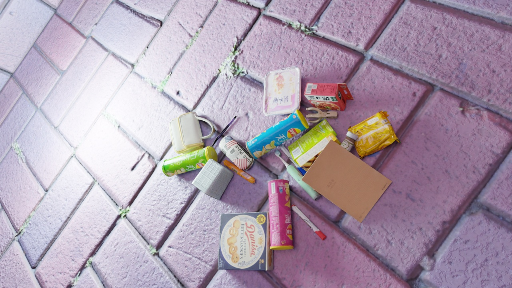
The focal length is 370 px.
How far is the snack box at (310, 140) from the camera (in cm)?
117.7
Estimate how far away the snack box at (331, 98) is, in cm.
116.8
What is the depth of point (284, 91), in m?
1.25
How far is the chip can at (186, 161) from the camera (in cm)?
138.3
